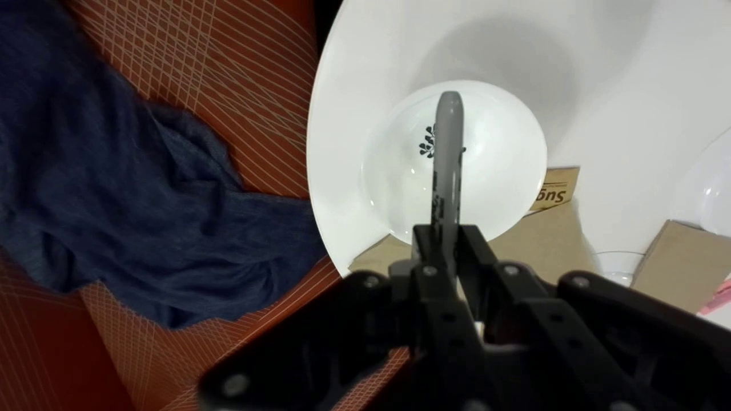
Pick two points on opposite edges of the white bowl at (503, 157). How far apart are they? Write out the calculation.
Real size ≈ 14.4 cm
Edges: (362, 165), (547, 157)
Size in the image = √((547 - 362)² + (165 - 157)²) = 185 px
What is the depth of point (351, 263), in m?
0.461
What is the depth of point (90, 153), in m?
0.658
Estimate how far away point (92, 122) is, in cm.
64.3
